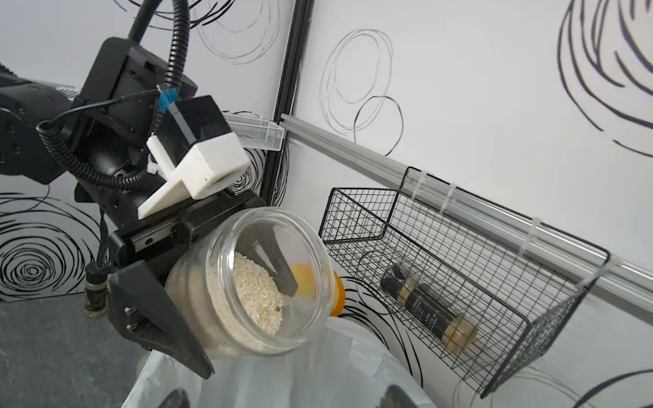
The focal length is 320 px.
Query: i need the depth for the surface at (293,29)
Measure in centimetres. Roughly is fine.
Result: around 77 centimetres
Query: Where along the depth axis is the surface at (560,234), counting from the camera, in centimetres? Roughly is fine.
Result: around 39 centimetres
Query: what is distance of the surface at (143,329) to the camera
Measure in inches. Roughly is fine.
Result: around 8 inches
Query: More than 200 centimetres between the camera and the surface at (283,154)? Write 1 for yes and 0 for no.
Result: 0
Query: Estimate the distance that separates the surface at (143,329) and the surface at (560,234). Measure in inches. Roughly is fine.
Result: around 17 inches
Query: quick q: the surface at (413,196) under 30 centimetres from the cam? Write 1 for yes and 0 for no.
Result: 0
